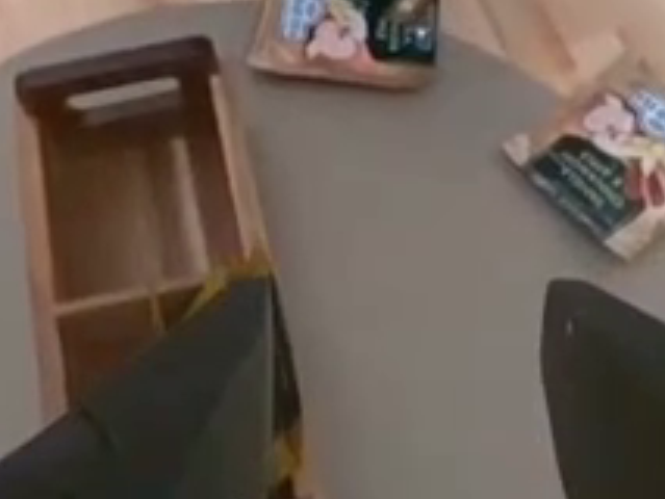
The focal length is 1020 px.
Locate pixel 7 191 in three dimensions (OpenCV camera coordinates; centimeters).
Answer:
(-12.7, -2.3, 39.3)

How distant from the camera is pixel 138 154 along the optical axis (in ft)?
1.272

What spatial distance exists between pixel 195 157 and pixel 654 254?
0.177 m

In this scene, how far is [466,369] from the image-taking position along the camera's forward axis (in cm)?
36.7

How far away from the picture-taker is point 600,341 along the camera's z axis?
0.298 ft

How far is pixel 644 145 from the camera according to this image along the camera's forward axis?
0.392 meters

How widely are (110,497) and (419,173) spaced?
341 millimetres

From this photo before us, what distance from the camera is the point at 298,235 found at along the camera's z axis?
387 millimetres

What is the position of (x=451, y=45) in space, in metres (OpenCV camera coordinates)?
(0.049, -0.086, 0.418)

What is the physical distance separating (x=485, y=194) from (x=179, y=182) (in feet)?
0.386

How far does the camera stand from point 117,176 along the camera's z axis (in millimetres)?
385

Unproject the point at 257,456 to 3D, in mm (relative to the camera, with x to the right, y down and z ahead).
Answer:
(-7, 18, 93)

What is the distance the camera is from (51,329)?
0.324 metres

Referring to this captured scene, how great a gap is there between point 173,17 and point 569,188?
18.0cm

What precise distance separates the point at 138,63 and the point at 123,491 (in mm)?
296

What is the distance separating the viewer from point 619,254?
0.375 meters

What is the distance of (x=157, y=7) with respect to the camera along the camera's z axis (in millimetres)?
427
